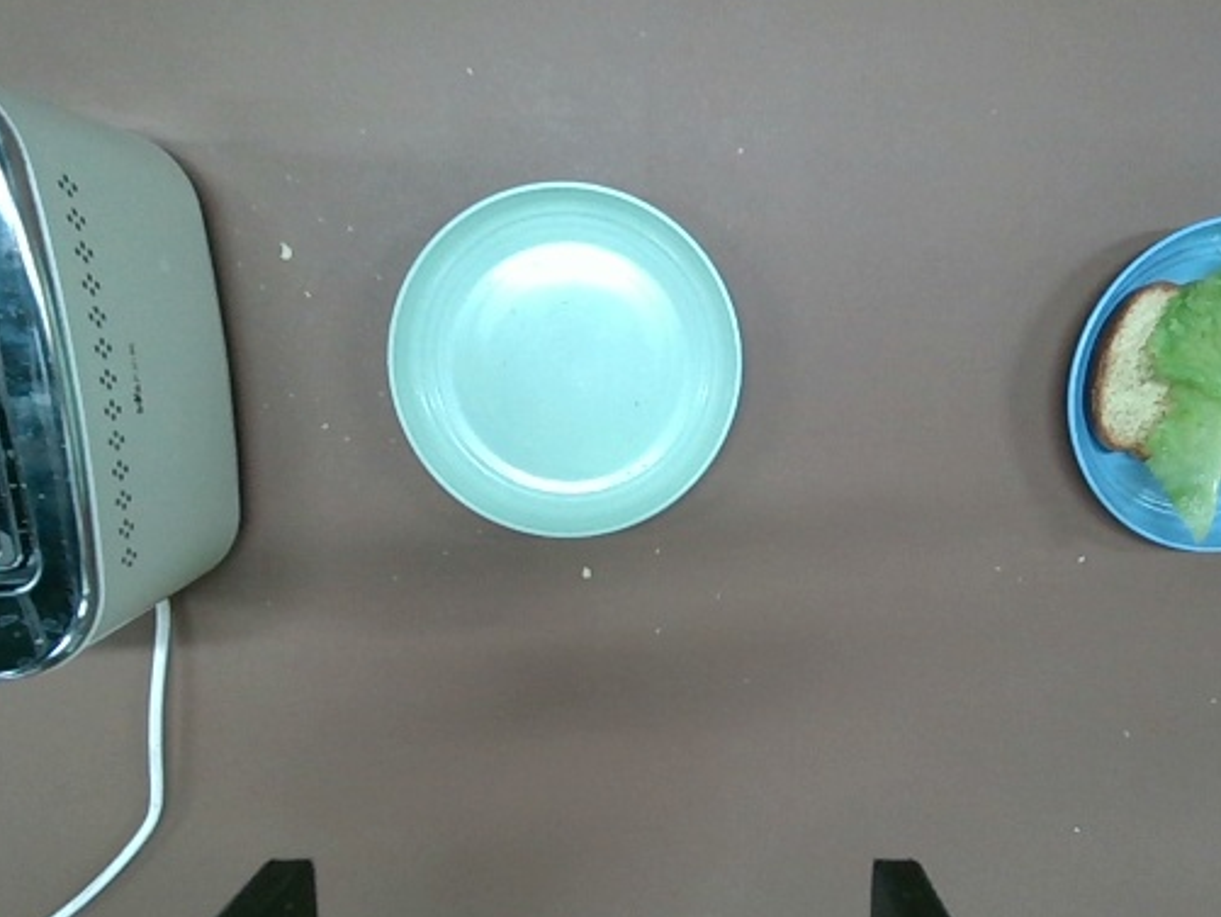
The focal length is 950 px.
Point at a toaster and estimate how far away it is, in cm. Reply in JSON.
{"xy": [52, 402], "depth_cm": 37.0}
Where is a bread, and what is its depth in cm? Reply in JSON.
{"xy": [1127, 397], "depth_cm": 55.6}
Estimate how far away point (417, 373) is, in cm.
53.4
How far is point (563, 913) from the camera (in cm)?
63.6
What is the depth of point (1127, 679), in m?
0.62
